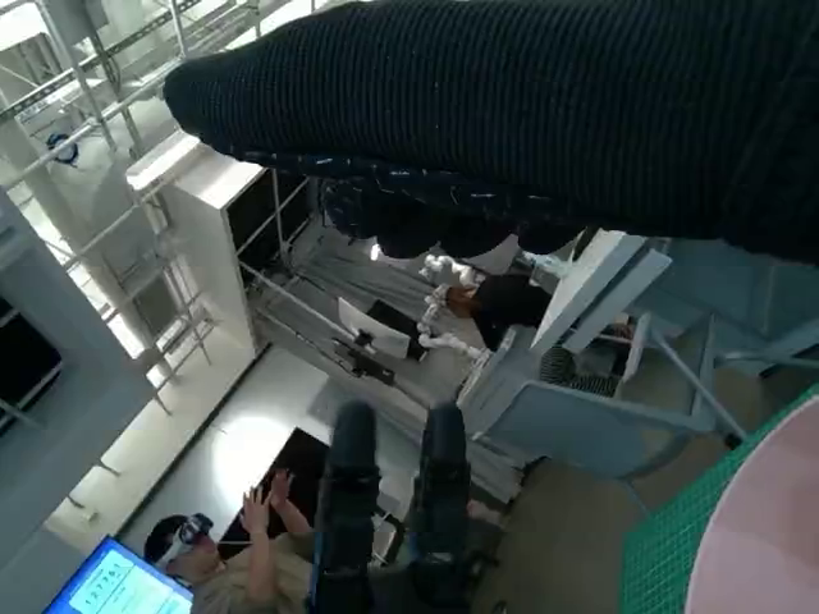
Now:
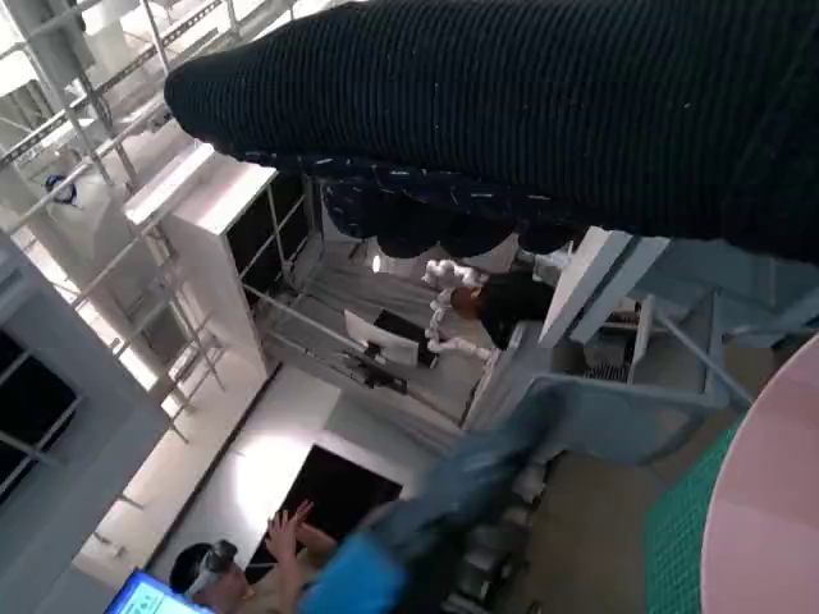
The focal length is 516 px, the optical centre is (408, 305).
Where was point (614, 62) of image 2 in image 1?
on the gripper
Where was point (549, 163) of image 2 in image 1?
on the gripper
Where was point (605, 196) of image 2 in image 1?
on the gripper
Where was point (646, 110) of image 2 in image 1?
on the gripper
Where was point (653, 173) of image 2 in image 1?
on the gripper
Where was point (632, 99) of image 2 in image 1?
on the gripper
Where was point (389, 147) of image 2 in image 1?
on the gripper
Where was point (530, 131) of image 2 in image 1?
on the gripper
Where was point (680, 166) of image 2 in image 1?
on the gripper
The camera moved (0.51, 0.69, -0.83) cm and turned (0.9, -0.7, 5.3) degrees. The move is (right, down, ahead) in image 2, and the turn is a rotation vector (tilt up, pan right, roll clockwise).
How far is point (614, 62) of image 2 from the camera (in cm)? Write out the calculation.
Same point in image 1: it moves with the camera, so can't triangulate
Depth ≈ 6.1 cm
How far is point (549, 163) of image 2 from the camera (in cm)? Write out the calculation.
Same point in image 1: it moves with the camera, so can't triangulate
Depth ≈ 6.8 cm
